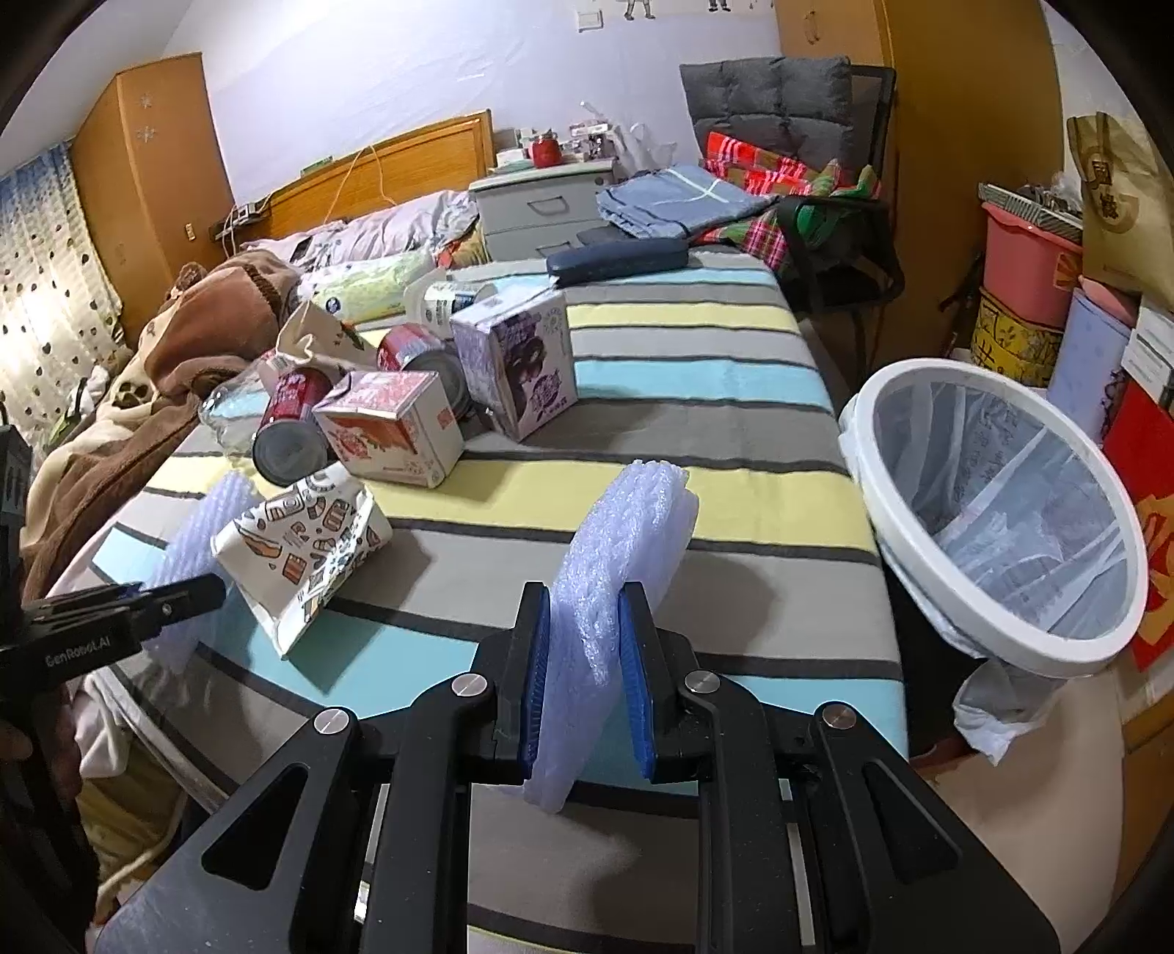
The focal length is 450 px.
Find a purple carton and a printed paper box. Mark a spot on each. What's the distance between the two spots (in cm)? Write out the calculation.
Purple carton: at (511, 339), depth ≈ 20.9 cm
Printed paper box: at (389, 425), depth ≈ 20.1 cm
Offset in the image plane ≈ 7.2 cm
Depth offset = 20.9 - 20.1 = 0.8 cm
Total distance = √(offset in the image plane² + depth offset²) = √(7.2² + 0.8²) = 7.2 cm
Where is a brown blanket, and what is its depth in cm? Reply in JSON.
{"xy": [226, 319], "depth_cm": 60.2}
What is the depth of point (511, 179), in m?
1.008
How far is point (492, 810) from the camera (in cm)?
11.3
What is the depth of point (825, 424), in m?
0.220
